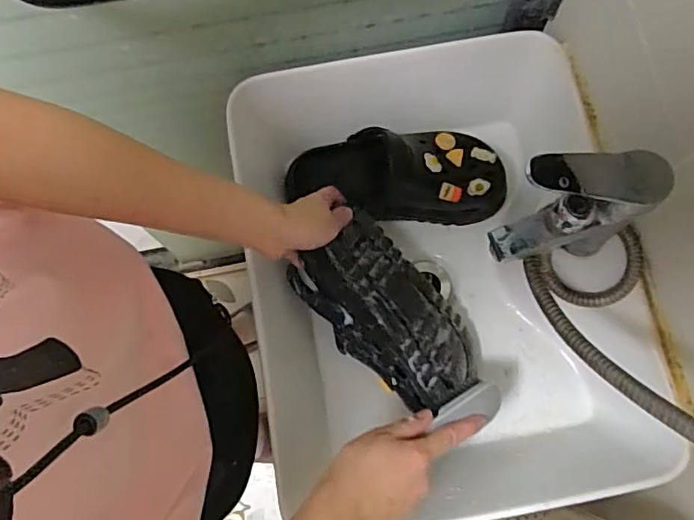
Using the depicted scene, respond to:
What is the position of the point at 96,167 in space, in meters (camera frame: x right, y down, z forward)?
(-0.165, -0.061, 0.375)

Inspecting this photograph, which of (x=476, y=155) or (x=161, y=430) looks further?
(x=476, y=155)

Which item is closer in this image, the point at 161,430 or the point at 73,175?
the point at 73,175

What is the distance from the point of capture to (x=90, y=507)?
35.9 centimetres

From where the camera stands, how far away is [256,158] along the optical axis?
2.094 feet

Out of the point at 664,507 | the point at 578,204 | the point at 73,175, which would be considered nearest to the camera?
the point at 73,175

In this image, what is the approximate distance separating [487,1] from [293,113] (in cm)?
23.7

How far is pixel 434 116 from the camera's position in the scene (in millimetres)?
651

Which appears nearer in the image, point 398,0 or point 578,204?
point 578,204

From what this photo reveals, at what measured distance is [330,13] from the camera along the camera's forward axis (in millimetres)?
579

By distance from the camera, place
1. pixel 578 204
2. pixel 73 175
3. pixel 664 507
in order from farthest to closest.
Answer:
pixel 664 507 > pixel 578 204 > pixel 73 175

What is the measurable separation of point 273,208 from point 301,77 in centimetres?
20.8

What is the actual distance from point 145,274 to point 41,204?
12.6 centimetres

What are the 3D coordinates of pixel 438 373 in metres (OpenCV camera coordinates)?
(0.088, 0.109, 0.548)

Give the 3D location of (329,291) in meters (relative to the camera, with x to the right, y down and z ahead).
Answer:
(-0.017, 0.031, 0.550)

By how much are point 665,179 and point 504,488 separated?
30.1 centimetres

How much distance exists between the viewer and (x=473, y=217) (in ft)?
2.16

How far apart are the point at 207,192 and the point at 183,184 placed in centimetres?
2.0

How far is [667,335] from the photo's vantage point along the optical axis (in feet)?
1.70

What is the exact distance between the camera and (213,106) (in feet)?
2.28

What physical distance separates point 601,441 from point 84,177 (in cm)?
51.4

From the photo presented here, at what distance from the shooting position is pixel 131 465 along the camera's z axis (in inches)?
15.74

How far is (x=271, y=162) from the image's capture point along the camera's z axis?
644 millimetres
